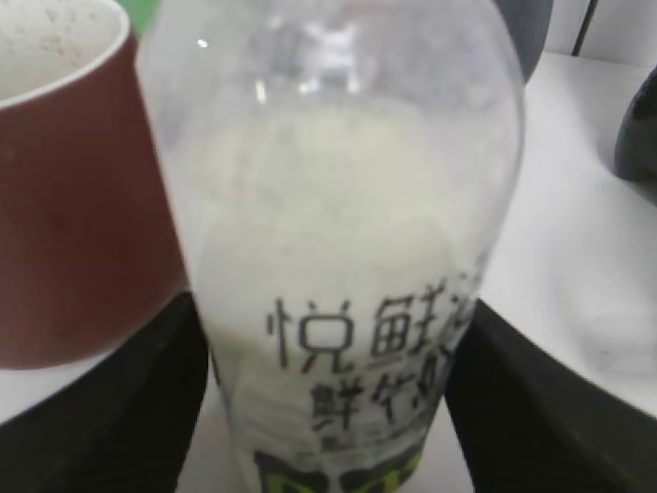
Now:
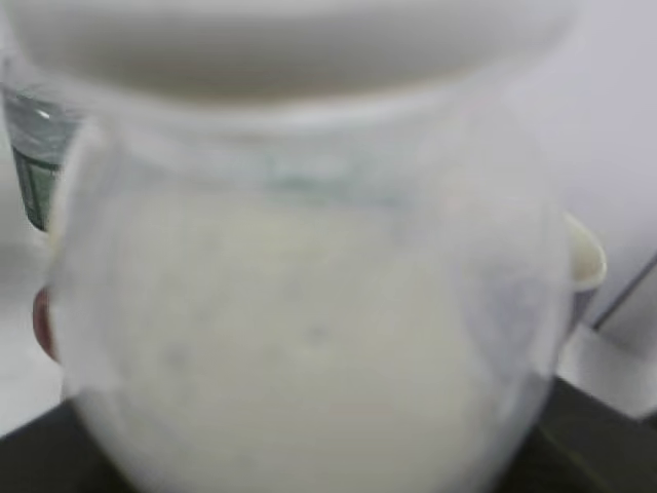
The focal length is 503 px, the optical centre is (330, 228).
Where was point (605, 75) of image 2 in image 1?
out of view
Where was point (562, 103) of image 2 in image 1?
out of view
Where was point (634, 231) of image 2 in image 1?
out of view
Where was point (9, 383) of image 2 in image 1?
out of view
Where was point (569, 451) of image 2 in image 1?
on the gripper
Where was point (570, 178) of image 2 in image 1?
out of view
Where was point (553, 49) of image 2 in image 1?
out of view
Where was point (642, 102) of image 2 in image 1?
out of view
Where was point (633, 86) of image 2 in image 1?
out of view
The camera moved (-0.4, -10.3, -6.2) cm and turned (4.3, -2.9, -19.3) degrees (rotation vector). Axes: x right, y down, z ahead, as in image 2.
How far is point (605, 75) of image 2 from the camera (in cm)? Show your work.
Same point in image 1: out of view, so can't triangulate
Depth ≈ 29.4 cm
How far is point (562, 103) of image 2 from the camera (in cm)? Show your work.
Same point in image 1: out of view, so can't triangulate
Depth ≈ 31.4 cm
